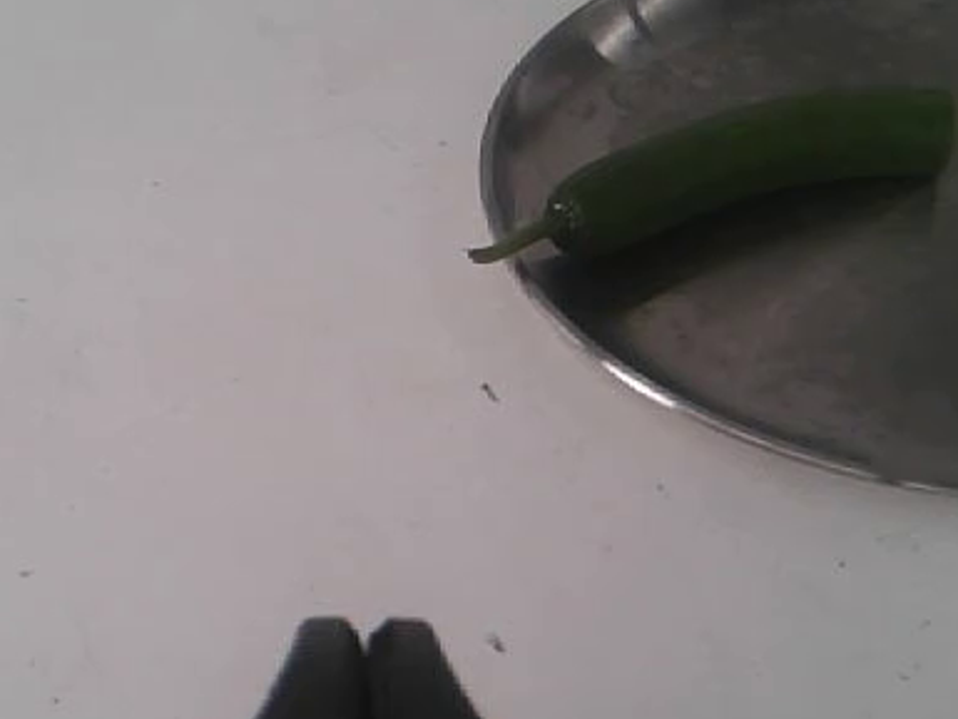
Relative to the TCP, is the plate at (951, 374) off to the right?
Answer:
Yes.
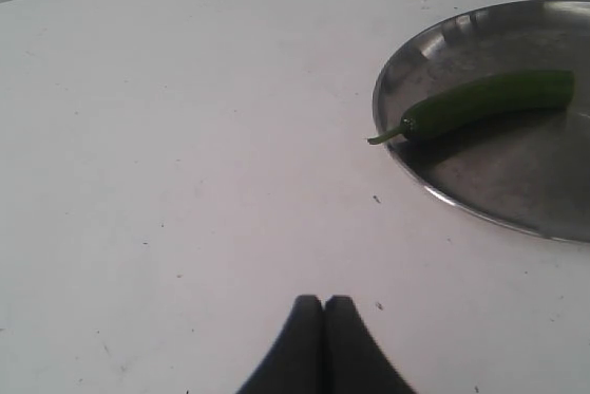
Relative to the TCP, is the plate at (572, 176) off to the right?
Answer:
Yes.
